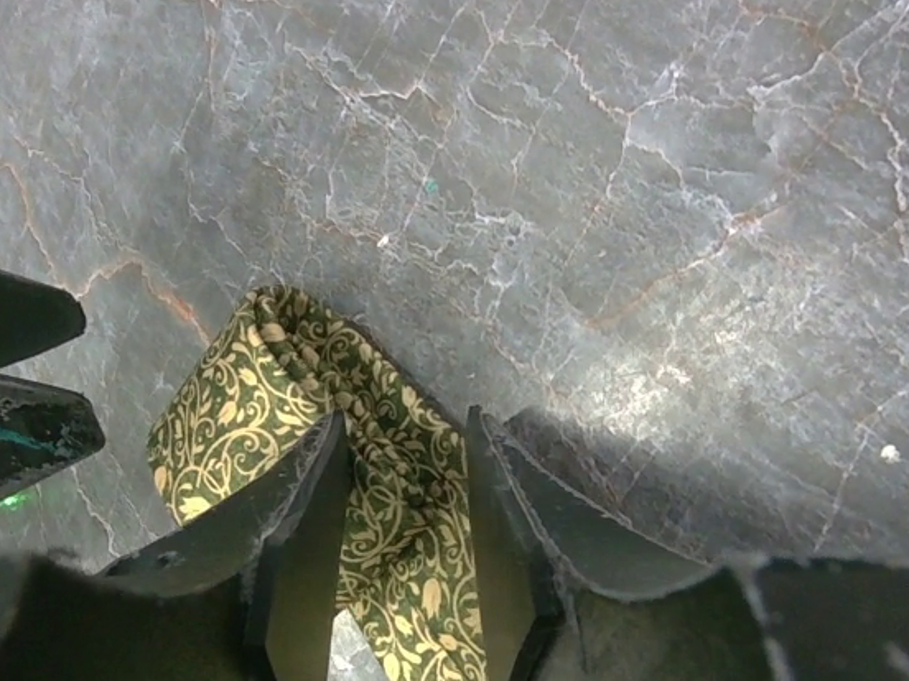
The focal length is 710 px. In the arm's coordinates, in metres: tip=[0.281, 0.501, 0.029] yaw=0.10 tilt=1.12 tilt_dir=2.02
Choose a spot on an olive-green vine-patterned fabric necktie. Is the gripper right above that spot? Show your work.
Olive-green vine-patterned fabric necktie: pixel (292, 365)
Going straight down, the gripper lands at: (434, 428)
Error right in the picture ≈ -0.023 m
Error up in the picture ≈ 0.013 m
Picture right, in the arm's axes = (cos(yaw), sin(yaw)) = (cos(0.10), sin(0.10)) = (0.995, 0.100)
Picture up, in the arm's axes = (-sin(yaw), cos(yaw)) = (-0.100, 0.995)
Move = error right × picture right + error up × picture up = -0.023 × (0.995, 0.100) + 0.013 × (-0.100, 0.995) = (-0.024, 0.011) m
Target = tip + move = (0.281, 0.501) + (-0.024, 0.011) = (0.257, 0.512) m
Distance to move = √((-0.024)² + 0.011²) = 0.026 m
Lined up (within 0.02 m)? 0.026 ≥ 0.02, so no
